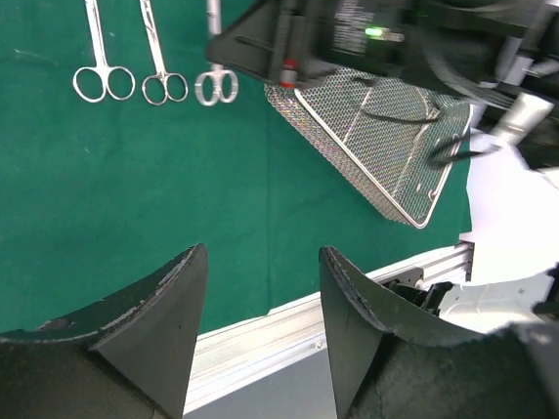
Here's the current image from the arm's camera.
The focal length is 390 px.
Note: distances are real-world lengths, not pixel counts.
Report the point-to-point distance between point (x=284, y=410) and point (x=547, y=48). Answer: About 550 mm apart.
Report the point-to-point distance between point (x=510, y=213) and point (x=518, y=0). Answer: About 729 mm apart.
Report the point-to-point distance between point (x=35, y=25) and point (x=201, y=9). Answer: About 160 mm apart.
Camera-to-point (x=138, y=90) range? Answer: 375 mm, roughly.
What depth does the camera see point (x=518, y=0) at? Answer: It's 190 mm away.
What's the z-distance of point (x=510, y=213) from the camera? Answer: It's about 808 mm away.
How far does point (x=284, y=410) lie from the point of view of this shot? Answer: It's roughly 572 mm from the lens.
